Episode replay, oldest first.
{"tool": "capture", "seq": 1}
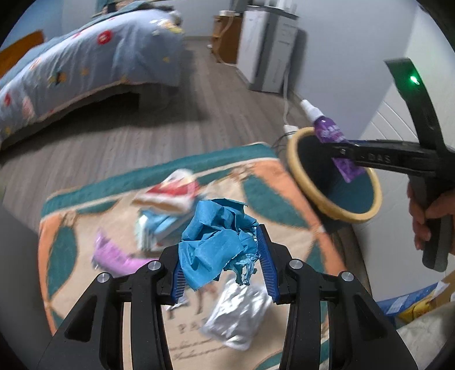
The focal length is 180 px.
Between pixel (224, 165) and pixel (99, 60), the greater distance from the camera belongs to pixel (99, 60).
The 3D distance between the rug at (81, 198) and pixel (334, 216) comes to 444 mm.
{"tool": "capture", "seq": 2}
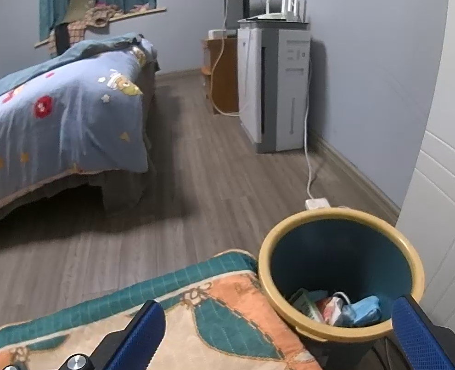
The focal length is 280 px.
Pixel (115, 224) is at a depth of 941 mm.
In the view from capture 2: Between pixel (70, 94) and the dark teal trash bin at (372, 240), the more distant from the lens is pixel (70, 94).
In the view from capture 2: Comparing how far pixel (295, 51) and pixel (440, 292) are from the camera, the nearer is pixel (440, 292).
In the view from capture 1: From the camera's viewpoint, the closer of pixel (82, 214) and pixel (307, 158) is pixel (82, 214).
